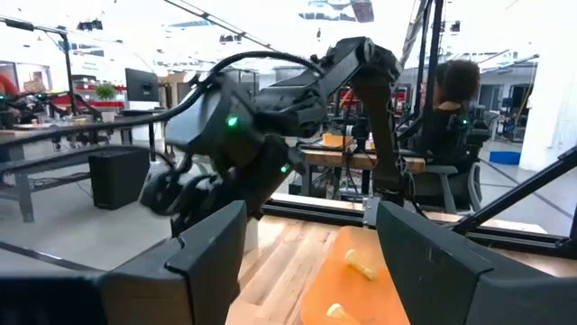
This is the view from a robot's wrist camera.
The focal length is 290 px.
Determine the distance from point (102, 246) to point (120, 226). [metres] approximately 0.42 m
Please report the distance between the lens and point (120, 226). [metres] approximately 2.83 m
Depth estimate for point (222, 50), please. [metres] approximately 5.47 m
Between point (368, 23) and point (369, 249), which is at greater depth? point (368, 23)
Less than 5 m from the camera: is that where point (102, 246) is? yes
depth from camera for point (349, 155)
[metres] approximately 1.82 m
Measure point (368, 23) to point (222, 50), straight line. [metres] approximately 2.67 m
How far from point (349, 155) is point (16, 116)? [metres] approximately 3.56 m
